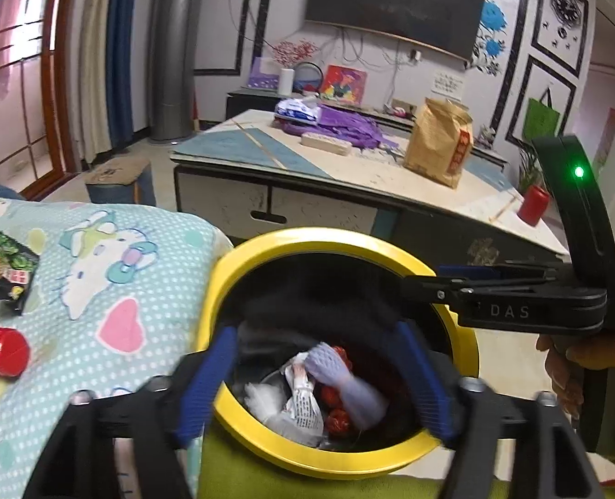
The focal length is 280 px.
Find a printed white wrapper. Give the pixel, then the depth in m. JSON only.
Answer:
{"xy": [306, 403], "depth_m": 0.362}

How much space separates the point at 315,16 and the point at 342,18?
0.19 m

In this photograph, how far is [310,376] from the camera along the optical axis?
0.40 m

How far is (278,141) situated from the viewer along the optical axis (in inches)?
34.25

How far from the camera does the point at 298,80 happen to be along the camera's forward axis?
72.79 inches

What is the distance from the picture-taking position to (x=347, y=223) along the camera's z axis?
2.489ft

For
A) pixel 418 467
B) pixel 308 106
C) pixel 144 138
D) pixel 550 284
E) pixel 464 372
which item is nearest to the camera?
pixel 550 284

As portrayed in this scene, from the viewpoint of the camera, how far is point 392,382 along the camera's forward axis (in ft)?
1.14

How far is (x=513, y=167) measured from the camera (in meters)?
1.88

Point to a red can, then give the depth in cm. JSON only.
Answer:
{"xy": [535, 203], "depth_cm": 68.2}

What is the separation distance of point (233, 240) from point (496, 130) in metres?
2.16

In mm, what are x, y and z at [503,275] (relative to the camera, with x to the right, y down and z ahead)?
(153, 19, 182)

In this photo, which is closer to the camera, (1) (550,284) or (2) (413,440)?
(1) (550,284)

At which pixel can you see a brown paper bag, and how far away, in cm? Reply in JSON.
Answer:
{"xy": [439, 146], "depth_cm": 72.9}

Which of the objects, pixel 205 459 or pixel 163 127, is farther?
pixel 163 127

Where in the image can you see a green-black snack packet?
(13,269)

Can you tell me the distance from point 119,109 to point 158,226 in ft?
6.61

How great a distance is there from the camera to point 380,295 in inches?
13.79

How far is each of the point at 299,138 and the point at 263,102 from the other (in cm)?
98.4

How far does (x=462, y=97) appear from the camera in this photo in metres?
1.69

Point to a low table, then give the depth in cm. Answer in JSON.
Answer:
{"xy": [358, 178], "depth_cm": 70.9}

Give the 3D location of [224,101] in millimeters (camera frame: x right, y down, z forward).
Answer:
(-698, -1254, 2088)

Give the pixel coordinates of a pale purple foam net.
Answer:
(344,380)
